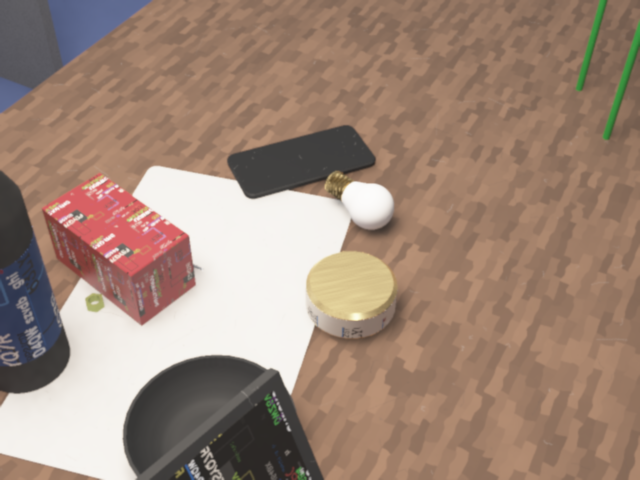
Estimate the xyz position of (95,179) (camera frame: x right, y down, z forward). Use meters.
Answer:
(-0.218, -0.059, 0.826)

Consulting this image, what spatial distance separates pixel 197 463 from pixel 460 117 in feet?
2.143

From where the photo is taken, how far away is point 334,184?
885 millimetres

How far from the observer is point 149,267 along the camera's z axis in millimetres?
752

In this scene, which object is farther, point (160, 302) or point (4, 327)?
point (160, 302)

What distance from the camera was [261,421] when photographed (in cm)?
50.6

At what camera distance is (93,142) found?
97.9cm

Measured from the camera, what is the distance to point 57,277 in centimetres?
83.2

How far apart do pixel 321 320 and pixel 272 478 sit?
0.878 feet

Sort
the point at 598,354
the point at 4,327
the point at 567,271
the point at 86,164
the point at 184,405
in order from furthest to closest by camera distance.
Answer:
1. the point at 86,164
2. the point at 567,271
3. the point at 598,354
4. the point at 184,405
5. the point at 4,327

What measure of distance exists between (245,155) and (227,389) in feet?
1.035

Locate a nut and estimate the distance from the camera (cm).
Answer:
(94, 306), 79.3 cm

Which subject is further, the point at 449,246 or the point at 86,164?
the point at 86,164

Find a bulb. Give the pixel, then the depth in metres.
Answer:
(362, 200), 0.852 metres

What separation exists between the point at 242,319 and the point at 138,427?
0.152 m

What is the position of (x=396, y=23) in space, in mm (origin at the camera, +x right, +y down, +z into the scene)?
(105, -298, 1170)

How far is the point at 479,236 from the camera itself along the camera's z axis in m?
0.880

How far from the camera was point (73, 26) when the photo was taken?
239.1cm

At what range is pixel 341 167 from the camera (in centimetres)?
93.9
